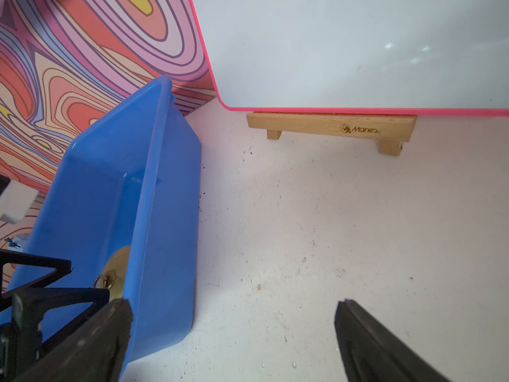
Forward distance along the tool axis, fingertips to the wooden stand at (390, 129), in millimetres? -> about 148 mm
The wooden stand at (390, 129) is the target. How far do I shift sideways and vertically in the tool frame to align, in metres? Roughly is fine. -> 0.15 m to the right, 0.04 m up
